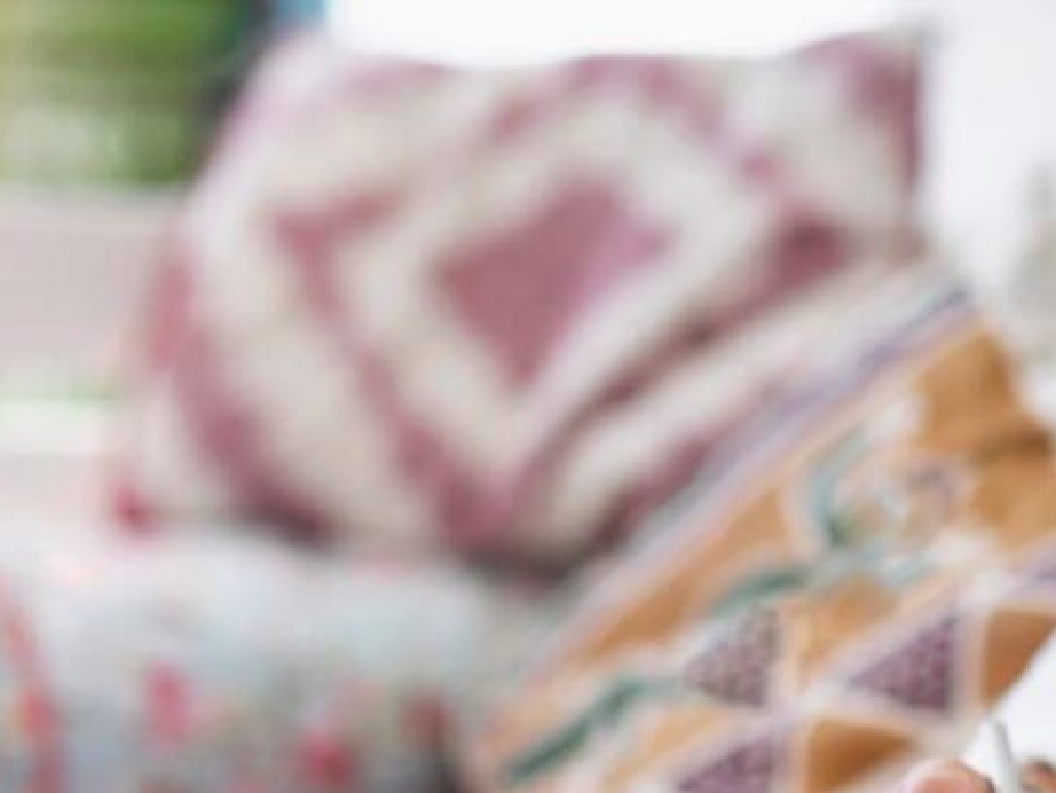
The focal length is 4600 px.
The z-distance from the camera to the point at (x=314, y=115) is 10 feet.
The range from the camera to the diamond pattern pillow at (x=507, y=287) is 9 feet.
In the real scene, the floral bolster cushion at (x=51, y=725) and the point at (x=314, y=115) are separated by 2 feet, point to point.
Seen from the camera, the point at (x=683, y=535) lies at a depth of 9 feet.
In this image, the depth of the floral bolster cushion at (x=51, y=725) is roughly 8 feet.
Seen from the camera, the point at (x=234, y=342) lies at a depth of 10 feet.
